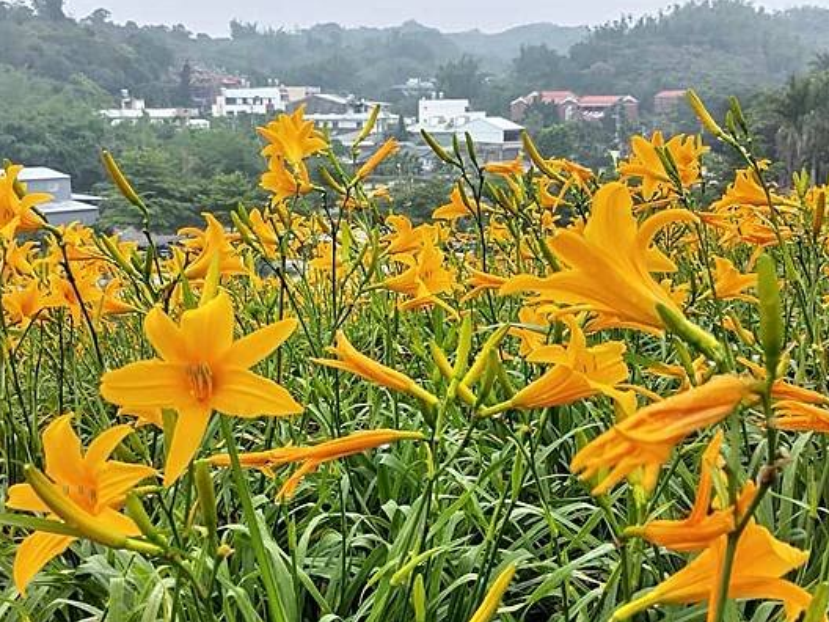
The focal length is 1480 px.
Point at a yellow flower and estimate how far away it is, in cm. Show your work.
Pixel: (743, 581)
Edge pixels: (614, 611), (803, 564)
Apparent size = √((803 − 614)² + (611 − 564)²) = 195 px
Physical size ≈ 10.8 cm
Distance = focal length × physical size / apparent size = 1480 × 10.8 / 195 = 82.0 cm
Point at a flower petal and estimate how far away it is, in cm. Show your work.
Pixel: (146, 385)
Edge pixels: (101, 387), (187, 384)
Apparent size = √((187 − 101)² + (387 − 384)²) = 86 px
Physical size ≈ 5.0 cm
Distance = focal length × physical size / apparent size = 1480 × 5.0 / 86 = 86.0 cm
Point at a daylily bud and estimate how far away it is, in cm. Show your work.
Pixel: (770, 314)
Edge pixels: (765, 255), (773, 379)
Apparent size = √((773 − 765)² + (379 − 255)²) = 124 px
Physical size ≈ 6.6 cm
Distance = focal length × physical size / apparent size = 1480 × 6.6 / 124 = 78.8 cm
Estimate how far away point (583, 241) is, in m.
0.824
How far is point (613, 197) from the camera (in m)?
0.828
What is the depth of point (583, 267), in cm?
82.9
